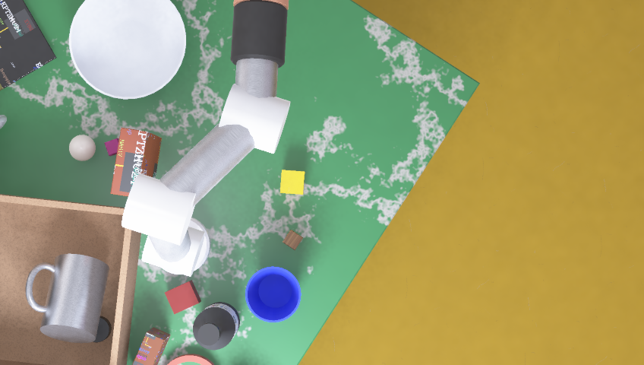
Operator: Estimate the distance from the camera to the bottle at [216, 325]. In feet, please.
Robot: 6.5ft
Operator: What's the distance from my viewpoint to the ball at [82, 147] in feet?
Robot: 7.1ft
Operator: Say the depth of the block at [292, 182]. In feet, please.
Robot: 7.1ft
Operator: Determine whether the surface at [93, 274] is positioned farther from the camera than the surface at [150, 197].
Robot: yes
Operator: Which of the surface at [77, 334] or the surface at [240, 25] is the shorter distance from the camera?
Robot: the surface at [240, 25]
